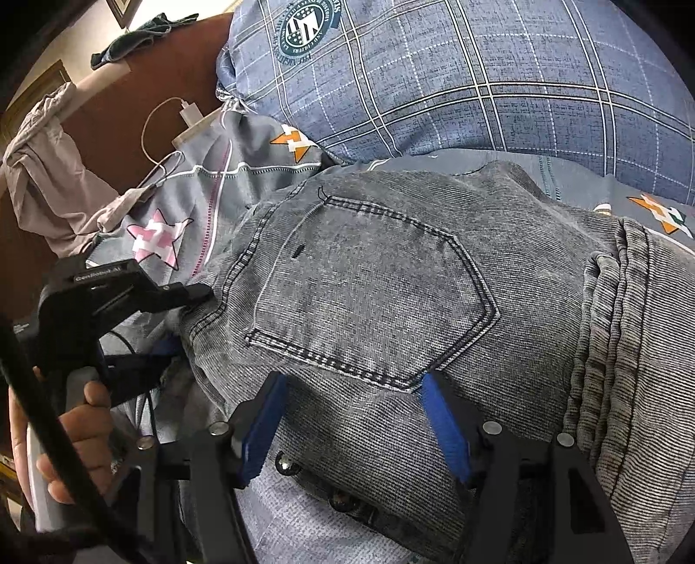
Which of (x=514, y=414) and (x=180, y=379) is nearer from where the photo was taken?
(x=514, y=414)

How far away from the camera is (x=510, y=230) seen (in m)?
0.131

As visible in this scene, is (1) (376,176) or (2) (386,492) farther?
(1) (376,176)

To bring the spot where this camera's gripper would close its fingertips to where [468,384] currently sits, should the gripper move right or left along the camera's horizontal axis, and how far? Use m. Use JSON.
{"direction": "right", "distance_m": 0.049}

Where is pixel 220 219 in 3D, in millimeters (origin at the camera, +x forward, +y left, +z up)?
(301, 166, 108)

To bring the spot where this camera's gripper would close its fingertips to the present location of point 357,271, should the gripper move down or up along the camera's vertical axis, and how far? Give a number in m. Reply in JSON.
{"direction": "up", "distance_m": 0.054}

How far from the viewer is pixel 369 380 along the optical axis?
0.383 feet

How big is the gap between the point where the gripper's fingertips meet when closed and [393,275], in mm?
57

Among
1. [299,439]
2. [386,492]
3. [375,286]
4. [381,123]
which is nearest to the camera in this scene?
[386,492]

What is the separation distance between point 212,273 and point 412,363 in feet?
0.529

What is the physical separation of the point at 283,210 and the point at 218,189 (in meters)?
0.199

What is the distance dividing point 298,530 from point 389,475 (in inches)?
2.16

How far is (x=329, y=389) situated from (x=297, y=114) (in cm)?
43.0

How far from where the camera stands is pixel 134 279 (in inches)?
4.70

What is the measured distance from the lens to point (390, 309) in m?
0.132

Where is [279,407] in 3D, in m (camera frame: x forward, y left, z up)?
(0.100, 0.029, -0.042)

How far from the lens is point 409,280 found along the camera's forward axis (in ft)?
0.447

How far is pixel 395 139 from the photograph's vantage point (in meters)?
0.318

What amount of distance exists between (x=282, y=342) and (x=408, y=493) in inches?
3.83

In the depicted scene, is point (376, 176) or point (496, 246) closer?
point (496, 246)

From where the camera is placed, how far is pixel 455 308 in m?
0.121

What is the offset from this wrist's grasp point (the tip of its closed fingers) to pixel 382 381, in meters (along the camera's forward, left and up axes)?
(-0.014, -0.013, 0.002)

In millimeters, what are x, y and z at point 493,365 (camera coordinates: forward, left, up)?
(102, -61, -27)

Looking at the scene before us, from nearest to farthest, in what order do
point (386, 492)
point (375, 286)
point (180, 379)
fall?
point (386, 492) → point (375, 286) → point (180, 379)

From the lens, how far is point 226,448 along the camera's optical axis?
0.067m

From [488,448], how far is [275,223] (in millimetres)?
191

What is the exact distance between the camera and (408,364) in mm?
115
